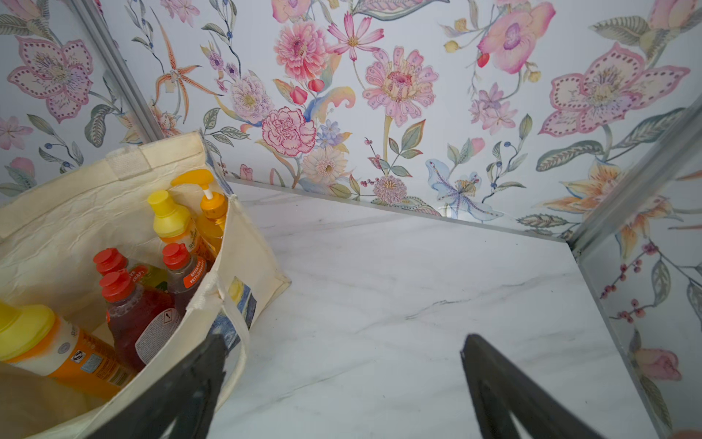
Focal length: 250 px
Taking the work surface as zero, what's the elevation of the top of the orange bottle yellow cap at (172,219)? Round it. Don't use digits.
Twenty-four centimetres.
